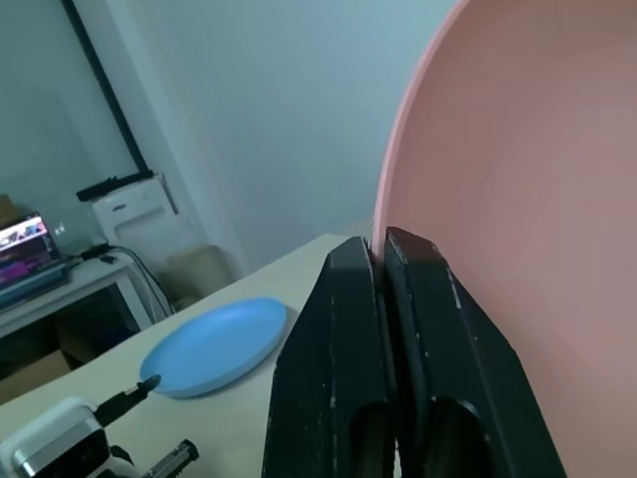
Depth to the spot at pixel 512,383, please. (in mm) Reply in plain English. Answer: The spot at pixel 512,383 is at a depth of 62 millimeters.
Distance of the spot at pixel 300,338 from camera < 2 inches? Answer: no
